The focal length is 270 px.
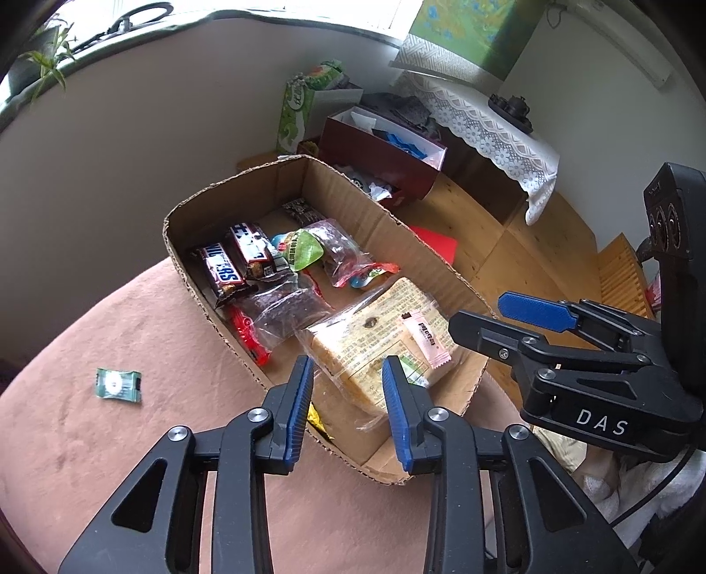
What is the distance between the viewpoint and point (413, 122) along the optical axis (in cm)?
75.2

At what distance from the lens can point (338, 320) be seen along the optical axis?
0.203 meters

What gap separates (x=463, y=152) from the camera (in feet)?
3.612

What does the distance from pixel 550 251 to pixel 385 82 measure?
1003 millimetres

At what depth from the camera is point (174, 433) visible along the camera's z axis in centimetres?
6.3

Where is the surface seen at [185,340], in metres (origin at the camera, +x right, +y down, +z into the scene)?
(-0.136, 0.039, 0.196)

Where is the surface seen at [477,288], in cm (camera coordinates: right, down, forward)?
(35.4, -1.3, 68.2)

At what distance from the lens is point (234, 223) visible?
24.8cm

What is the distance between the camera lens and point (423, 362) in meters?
0.197

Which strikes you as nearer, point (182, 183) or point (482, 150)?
point (182, 183)

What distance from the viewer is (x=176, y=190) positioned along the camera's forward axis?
58.7 centimetres

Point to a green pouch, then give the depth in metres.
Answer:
[305,250], 0.228 metres

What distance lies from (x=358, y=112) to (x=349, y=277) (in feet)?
2.204

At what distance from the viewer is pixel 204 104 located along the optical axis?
0.452 meters

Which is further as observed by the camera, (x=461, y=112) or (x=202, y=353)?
(x=461, y=112)

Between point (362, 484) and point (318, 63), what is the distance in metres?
0.899

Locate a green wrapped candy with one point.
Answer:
(118,385)

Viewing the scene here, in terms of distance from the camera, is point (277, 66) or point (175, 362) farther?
point (277, 66)

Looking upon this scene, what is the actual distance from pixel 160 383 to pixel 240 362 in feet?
0.238

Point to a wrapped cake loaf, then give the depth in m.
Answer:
(375, 336), 0.201 m

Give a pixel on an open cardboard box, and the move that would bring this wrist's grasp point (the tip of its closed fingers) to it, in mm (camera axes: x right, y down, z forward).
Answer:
(185,274), offset (-110, -48, 31)

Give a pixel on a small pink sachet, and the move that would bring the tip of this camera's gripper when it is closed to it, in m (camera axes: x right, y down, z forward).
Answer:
[426, 338], offset (0.060, -0.001, 0.069)
